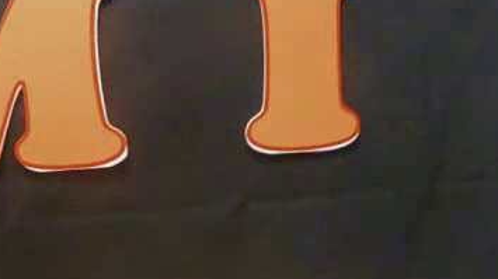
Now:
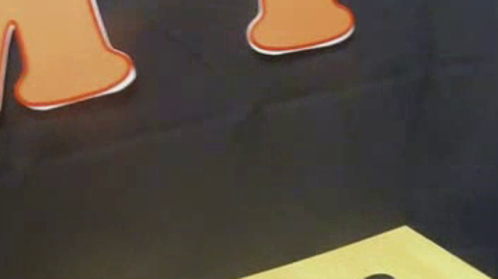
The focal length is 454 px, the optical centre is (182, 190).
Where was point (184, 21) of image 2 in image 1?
[185, 106]
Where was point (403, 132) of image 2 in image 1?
[395, 241]
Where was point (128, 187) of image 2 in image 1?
[104, 254]
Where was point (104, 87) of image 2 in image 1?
[97, 161]
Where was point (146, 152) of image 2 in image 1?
[127, 225]
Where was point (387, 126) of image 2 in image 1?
[379, 233]
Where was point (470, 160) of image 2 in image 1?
[462, 276]
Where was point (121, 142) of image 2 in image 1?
[104, 212]
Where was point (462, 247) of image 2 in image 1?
out of view
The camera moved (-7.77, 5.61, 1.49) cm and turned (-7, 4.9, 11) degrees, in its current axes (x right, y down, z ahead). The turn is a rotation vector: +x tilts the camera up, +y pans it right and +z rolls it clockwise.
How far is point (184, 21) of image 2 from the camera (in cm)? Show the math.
Match in image 1: (185, 106)
Lens distortion: too large to triangulate
Depth by eye ~ 54.2 cm
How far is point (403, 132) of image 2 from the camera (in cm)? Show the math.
Match in image 1: (395, 241)
Lens distortion: too large to triangulate
Depth by eye ~ 68.5 cm
